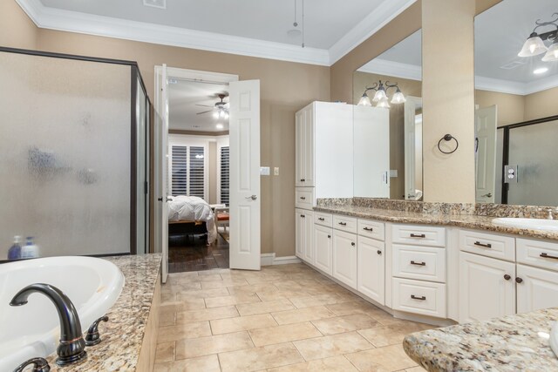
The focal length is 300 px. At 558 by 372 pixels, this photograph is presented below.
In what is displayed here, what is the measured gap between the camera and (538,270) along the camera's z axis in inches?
62.7

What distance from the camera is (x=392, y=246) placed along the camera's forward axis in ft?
7.61

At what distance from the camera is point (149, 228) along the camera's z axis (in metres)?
3.29

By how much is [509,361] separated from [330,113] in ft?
11.1

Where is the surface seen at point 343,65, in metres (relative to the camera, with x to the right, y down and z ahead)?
(0.86, -1.60, 3.95)

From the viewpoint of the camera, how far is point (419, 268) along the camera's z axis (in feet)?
7.36

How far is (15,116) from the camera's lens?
1938 mm

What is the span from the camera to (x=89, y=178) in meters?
2.04

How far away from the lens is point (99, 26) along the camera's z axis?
3.30 metres

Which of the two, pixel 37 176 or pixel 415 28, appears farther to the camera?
pixel 415 28

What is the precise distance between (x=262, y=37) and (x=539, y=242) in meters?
3.49

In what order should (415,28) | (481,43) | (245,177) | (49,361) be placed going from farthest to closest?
1. (245,177)
2. (415,28)
3. (481,43)
4. (49,361)

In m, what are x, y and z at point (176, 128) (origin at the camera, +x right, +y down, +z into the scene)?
(-2.94, -1.65, 8.54)

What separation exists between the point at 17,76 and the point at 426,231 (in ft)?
9.89

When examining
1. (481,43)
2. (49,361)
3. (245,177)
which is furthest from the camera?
(245,177)

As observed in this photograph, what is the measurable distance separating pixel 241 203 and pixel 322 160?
3.66ft

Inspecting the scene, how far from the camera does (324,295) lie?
2.87m

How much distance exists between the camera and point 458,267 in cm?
209

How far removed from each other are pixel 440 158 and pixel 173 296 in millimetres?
2774

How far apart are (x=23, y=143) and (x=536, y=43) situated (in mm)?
3506

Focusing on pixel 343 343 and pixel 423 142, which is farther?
pixel 423 142

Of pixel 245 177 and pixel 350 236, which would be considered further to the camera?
pixel 245 177

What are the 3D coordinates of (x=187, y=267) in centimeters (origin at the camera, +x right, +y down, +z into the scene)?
(-118, 106, 385)
